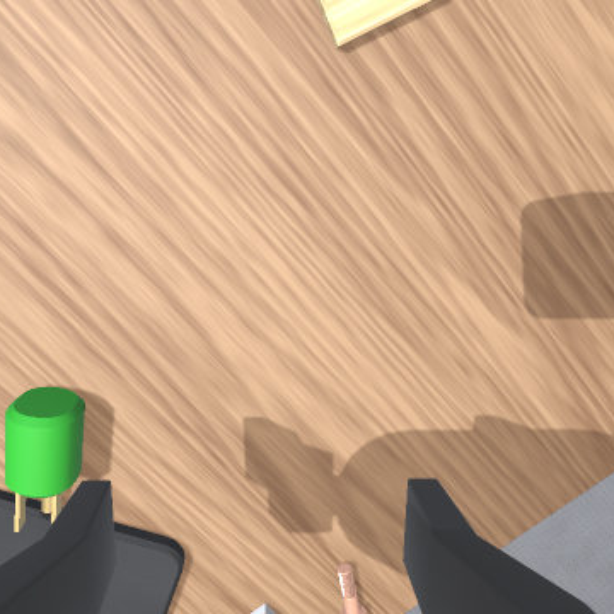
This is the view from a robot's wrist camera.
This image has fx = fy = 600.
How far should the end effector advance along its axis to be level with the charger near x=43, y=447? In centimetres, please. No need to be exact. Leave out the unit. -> 5
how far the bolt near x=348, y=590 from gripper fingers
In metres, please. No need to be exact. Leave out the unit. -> 0.12
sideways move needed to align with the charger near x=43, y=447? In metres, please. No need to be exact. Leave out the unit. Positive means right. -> -0.07
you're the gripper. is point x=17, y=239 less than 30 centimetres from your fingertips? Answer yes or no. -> Yes.
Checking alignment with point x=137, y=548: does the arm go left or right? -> left
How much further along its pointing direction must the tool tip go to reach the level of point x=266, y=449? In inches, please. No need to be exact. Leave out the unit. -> 3
